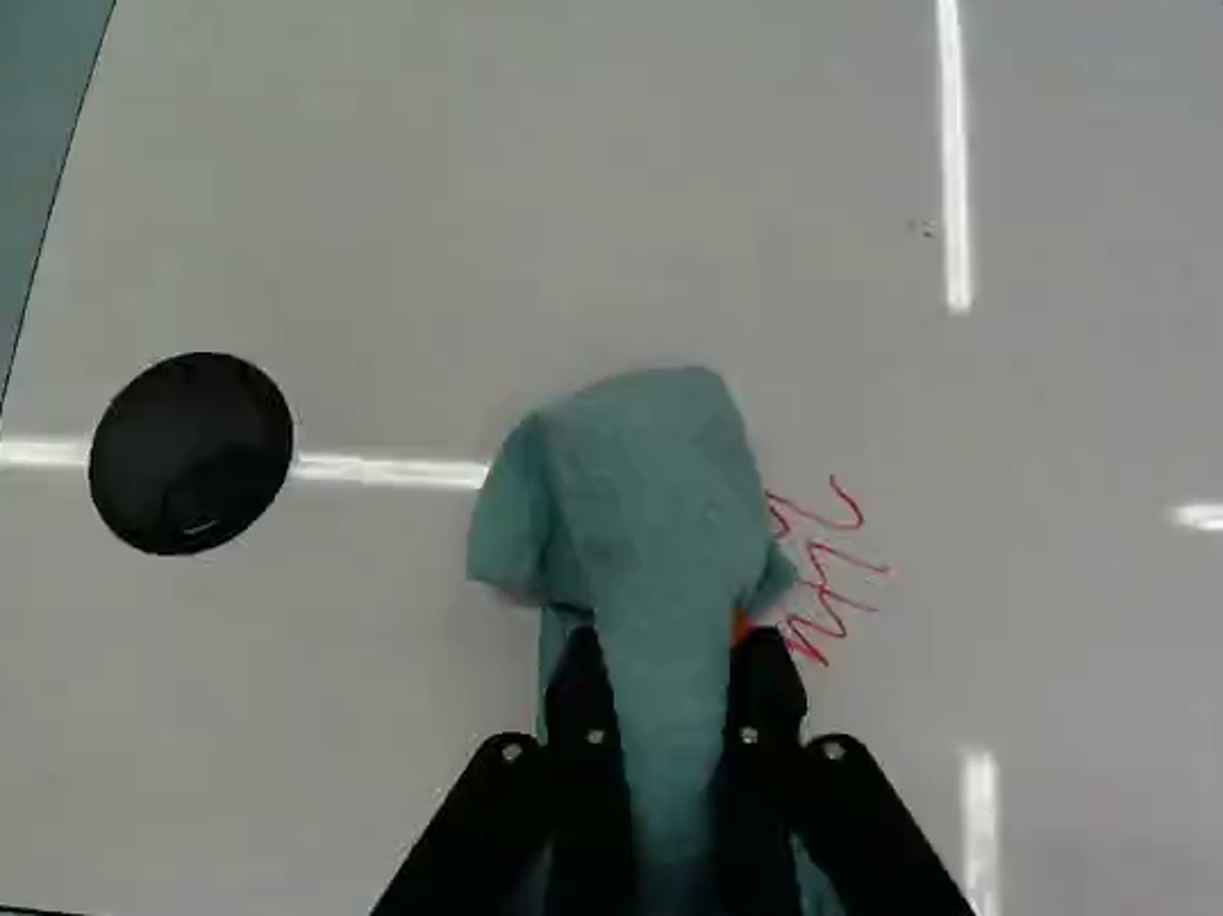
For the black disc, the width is 3.2 inches.
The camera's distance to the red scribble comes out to 8.2 inches.
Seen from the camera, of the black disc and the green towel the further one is the black disc.
